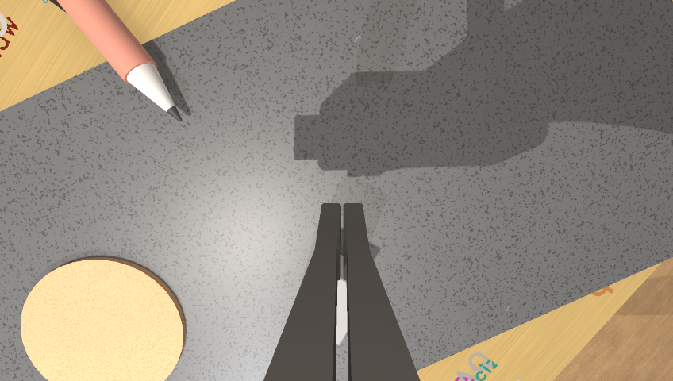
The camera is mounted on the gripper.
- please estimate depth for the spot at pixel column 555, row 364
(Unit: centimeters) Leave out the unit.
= 22.0
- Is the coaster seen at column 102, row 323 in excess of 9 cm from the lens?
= Yep.
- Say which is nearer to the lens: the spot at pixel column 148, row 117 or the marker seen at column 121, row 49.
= marker seen at column 121, row 49
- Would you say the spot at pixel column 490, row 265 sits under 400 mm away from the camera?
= Yep.
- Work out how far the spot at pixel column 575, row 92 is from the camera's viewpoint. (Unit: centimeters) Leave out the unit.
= 18.9
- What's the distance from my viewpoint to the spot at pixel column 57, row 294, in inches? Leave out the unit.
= 7.4
